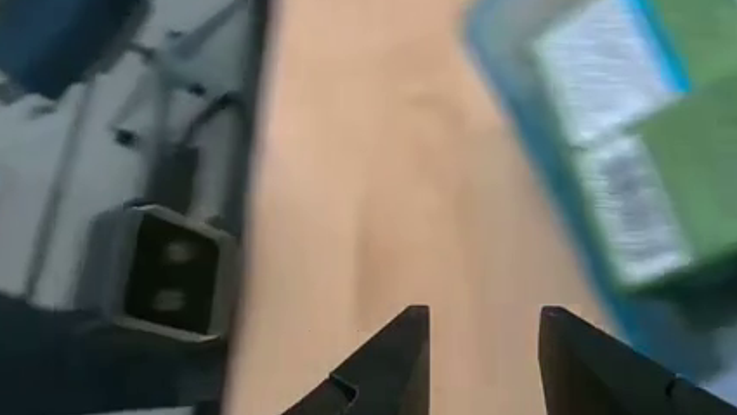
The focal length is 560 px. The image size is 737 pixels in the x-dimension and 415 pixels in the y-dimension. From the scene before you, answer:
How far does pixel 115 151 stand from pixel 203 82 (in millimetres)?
1837

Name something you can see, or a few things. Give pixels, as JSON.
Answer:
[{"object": "packet", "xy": [703, 122]}]

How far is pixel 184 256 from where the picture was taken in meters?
0.21

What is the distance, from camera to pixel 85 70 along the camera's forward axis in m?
1.41

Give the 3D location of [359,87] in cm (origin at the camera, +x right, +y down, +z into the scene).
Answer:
(-0.3, -5.0, 24.2)

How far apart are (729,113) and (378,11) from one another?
0.17 meters

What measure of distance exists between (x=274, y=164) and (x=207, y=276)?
0.06 m

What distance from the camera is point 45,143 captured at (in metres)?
2.29

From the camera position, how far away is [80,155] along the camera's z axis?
2107 millimetres

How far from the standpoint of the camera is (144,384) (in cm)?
22.3

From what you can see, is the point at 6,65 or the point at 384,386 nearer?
the point at 384,386

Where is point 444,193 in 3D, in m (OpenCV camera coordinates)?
(0.027, -0.005, 0.197)

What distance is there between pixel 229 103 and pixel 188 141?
0.04m

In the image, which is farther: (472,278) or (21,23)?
(21,23)

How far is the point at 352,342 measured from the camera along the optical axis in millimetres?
194

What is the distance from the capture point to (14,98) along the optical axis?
5.054 feet

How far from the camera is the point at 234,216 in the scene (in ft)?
0.83

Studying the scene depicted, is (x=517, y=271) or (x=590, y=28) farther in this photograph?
(x=517, y=271)
